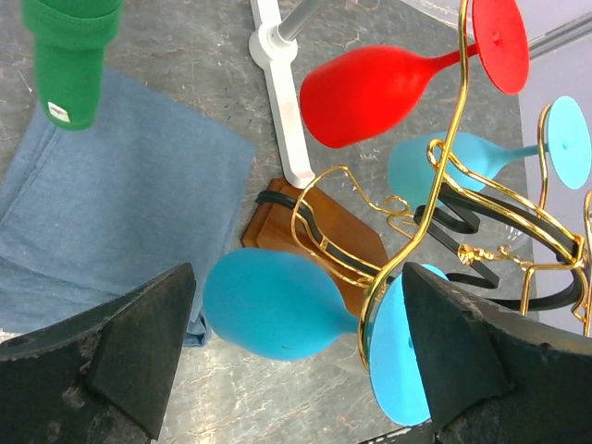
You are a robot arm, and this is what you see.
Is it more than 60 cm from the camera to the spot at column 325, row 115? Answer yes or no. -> no
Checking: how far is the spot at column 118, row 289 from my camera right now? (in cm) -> 32.9
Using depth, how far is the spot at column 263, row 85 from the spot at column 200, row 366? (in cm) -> 34.2
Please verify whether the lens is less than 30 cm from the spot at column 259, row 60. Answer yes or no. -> no
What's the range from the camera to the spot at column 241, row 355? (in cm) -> 40.7
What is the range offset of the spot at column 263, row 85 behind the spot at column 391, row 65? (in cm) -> 18.3
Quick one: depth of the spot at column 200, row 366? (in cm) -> 38.1
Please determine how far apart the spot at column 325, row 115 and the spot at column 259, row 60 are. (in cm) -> 18.2
